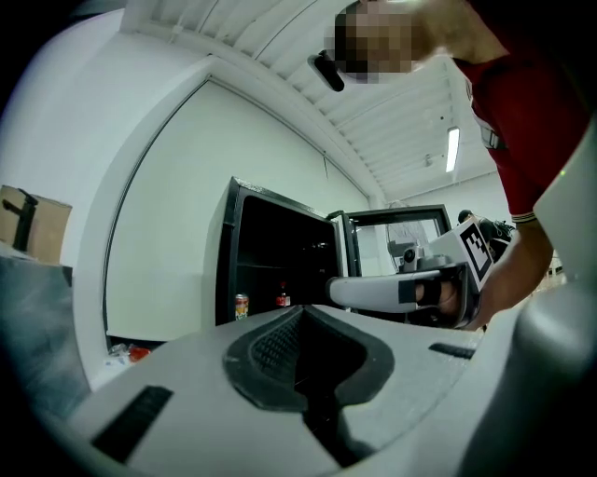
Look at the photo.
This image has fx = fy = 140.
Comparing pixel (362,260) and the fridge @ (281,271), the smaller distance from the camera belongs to pixel (362,260).
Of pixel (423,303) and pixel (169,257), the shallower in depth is pixel (423,303).
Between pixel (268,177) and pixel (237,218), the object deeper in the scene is pixel (268,177).
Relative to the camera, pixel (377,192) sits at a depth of 320.0 cm.
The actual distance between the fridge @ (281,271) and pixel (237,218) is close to 35.1 cm.
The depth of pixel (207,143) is 78.8 cm.
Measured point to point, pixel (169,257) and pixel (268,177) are 92.5 cm apart.
